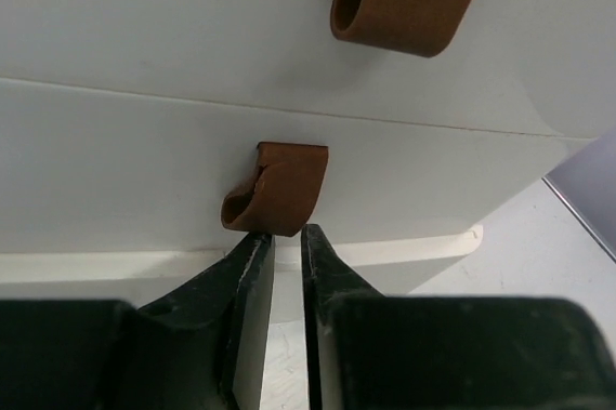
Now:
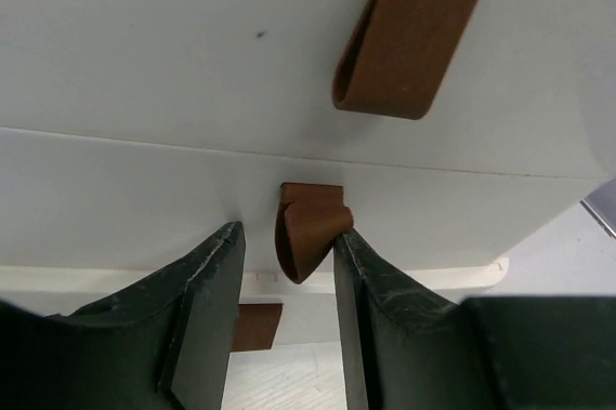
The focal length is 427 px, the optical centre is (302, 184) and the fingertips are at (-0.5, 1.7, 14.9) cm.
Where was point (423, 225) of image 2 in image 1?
[407, 190]
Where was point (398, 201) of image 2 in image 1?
[384, 163]
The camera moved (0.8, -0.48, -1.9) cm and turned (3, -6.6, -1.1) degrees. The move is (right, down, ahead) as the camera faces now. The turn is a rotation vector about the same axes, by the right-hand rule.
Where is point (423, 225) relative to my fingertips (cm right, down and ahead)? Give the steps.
Same point in image 1: (407, 190)
Lens distortion: small
Without the rotation = (407, 190) rotated by (-3, 6.6, 1.1) degrees = (461, 216)
Parallax in x = 461 - 423 = 38 px
Pixels from centre = 461 - 302 = 159 px
Depth = (focal length · move right - pixels from centre · move ahead) / parallax = (427 · 0.8 - 159 · (-1.9)) / 38 = (341.6 - (-302.1)) / 38 = 643.7 / 38 = 16.9 cm
Right of the camera = (x - centre x) · depth / focal length = (423 - 302) · 16.9 / 427 = 4.8 cm
Down from the camera = (y - centre y) · depth / focal length = (225 - 184) · 16.9 / 427 = 1.6 cm
From the fingertips = (right, down, depth) - fingertips = (4.8, 1.6, 16.9) - (-0.5, 1.7, 14.9) = (5.3, -0.1, 2.0) cm
If I closed now, would that point be between the fingertips? no
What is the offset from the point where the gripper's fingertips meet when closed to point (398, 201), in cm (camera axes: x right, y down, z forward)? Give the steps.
Same point in image 1: (384, 163)
Lens distortion: small
Without the rotation = (384, 163) rotated by (-3, 6.6, 1.1) degrees = (436, 187)
Parallax in x = 436 - 398 = 38 px
Pixels from centre = 436 - 302 = 134 px
Depth = (focal length · move right - pixels from centre · move ahead) / parallax = (427 · 0.8 - 134 · (-1.9)) / 38 = (341.6 - (-254.6)) / 38 = 596.2 / 38 = 15.7 cm
Right of the camera = (x - centre x) · depth / focal length = (398 - 302) · 15.7 / 427 = 3.5 cm
Down from the camera = (y - centre y) · depth / focal length = (201 - 184) · 15.7 / 427 = 0.6 cm
From the fingertips = (right, down, depth) - fingertips = (3.5, 0.6, 15.7) - (-0.5, 1.7, 14.9) = (4.0, -1.1, 0.8) cm
If I closed now, would that point be between the fingertips? maybe
